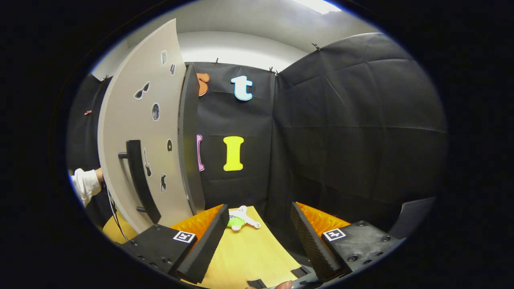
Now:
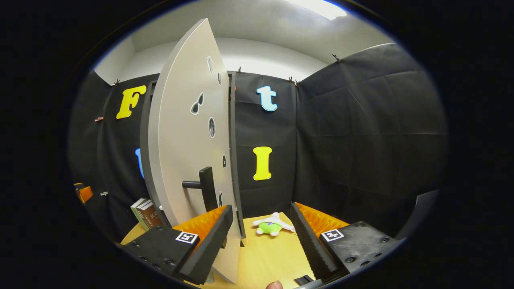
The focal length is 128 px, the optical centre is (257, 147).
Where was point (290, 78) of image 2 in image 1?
[270, 69]
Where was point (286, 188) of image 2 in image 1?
[259, 181]
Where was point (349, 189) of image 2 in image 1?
[323, 186]
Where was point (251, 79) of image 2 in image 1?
[227, 69]
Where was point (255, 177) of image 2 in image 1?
[225, 168]
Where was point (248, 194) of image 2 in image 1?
[218, 184]
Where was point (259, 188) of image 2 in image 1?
[229, 180]
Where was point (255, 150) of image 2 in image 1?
[226, 139]
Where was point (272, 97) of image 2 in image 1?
[247, 86]
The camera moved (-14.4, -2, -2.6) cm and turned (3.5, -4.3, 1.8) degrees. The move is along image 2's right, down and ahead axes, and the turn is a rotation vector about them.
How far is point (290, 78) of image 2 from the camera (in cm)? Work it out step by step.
Same point in image 1: (270, 69)
Lens distortion: too large to triangulate
Estimated depth ≈ 109.6 cm
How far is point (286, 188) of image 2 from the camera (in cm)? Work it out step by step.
Same point in image 1: (259, 181)
Lens distortion: too large to triangulate
Estimated depth ≈ 107.8 cm
